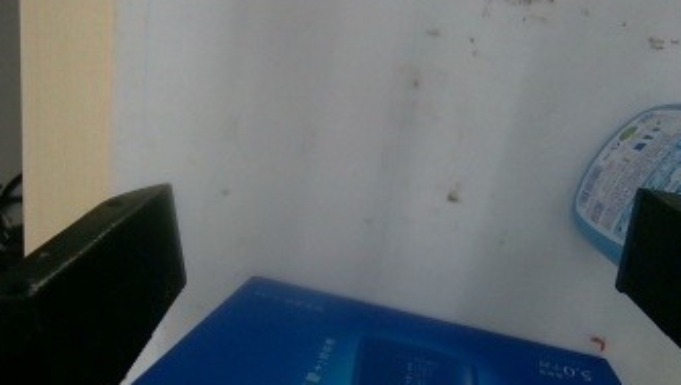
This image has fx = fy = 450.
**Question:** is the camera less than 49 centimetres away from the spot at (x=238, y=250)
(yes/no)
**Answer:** Yes.

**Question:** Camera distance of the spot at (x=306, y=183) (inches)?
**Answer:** It's 12.0 inches away.

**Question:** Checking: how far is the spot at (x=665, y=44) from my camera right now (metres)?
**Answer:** Looks like 0.243 metres.

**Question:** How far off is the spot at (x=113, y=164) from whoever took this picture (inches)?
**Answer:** Looks like 13.1 inches.

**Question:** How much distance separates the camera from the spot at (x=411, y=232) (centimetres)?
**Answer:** 29.6 centimetres, roughly.

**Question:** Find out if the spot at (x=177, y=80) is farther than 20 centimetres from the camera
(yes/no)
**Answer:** Yes.

